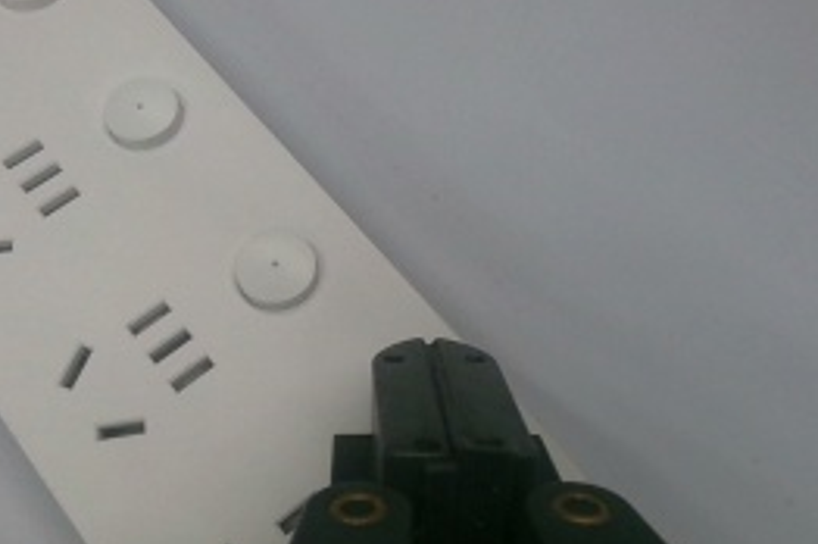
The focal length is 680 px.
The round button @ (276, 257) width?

Roughly 1.4 cm.

